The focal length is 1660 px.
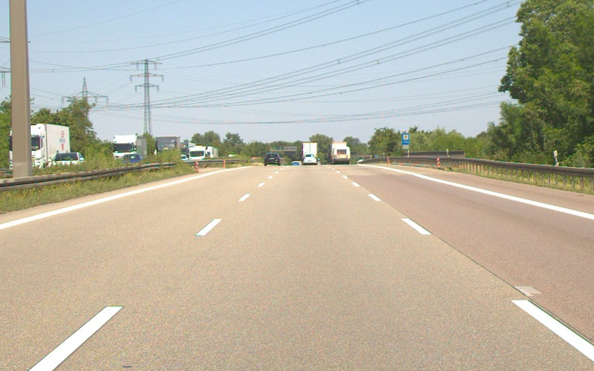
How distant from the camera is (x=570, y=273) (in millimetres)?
19037

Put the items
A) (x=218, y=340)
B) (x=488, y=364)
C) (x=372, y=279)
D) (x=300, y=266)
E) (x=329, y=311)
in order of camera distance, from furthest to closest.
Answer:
(x=300, y=266) > (x=372, y=279) > (x=329, y=311) > (x=218, y=340) > (x=488, y=364)

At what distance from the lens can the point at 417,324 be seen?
13.9 m

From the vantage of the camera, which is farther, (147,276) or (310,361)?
(147,276)

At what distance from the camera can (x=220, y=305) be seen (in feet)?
50.6

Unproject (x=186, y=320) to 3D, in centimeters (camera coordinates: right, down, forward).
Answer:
(-94, 114, 1420)

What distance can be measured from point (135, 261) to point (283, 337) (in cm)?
805

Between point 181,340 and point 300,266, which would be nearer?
point 181,340

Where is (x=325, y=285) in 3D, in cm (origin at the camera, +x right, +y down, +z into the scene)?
(30, 105, 1753)

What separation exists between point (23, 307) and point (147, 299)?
1231 millimetres

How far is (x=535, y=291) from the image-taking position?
16.7 metres

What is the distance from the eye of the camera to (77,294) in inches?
653

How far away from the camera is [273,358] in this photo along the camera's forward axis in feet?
38.5

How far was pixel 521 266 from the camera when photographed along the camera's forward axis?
19.9 meters

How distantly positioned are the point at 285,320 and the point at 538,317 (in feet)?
7.13

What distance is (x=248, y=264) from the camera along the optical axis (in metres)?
20.8

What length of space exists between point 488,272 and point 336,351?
7.48m

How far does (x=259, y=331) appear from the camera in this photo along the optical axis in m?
13.4

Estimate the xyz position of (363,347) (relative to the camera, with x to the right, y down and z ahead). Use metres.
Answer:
(0.49, 1.20, 12.36)

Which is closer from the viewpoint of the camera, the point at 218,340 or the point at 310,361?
the point at 310,361

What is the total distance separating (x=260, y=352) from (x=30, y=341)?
1.83 metres

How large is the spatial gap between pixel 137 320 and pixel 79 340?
5.15 ft

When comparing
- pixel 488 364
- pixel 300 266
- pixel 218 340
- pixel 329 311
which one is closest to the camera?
pixel 488 364
